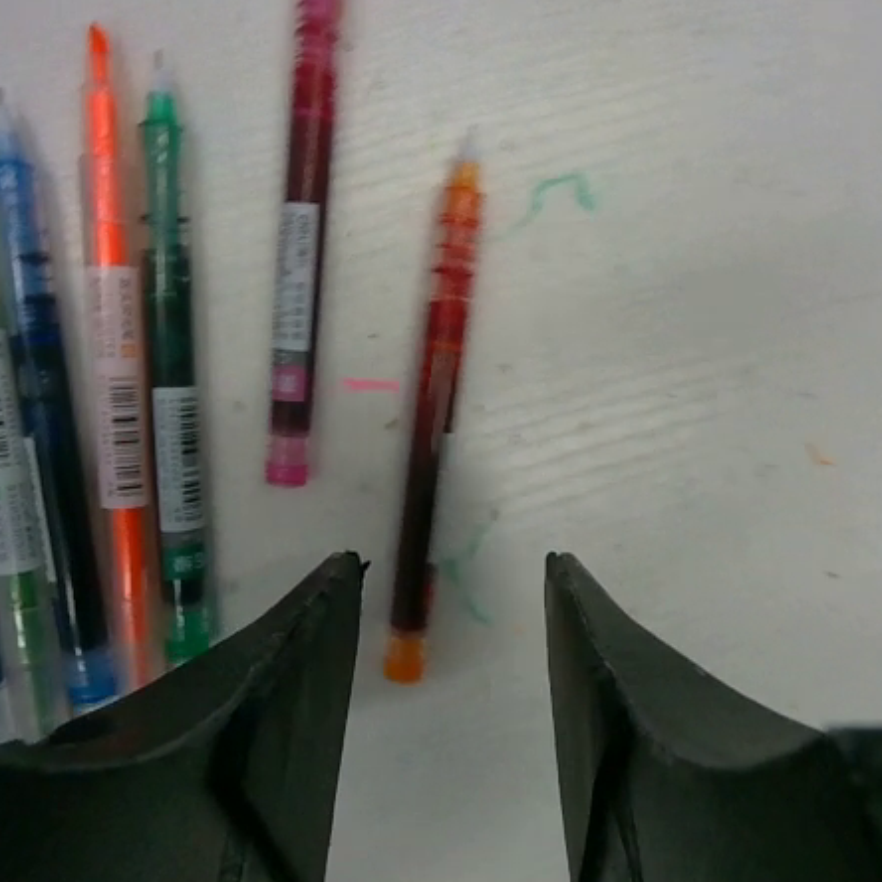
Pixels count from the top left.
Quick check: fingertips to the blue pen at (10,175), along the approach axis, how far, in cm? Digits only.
5.5

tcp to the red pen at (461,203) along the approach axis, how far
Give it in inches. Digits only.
2.8

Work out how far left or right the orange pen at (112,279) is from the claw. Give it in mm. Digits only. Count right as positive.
-69

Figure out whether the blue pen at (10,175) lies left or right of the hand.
left

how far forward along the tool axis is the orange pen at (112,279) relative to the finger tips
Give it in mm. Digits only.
43

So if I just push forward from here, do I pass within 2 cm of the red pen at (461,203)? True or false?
False

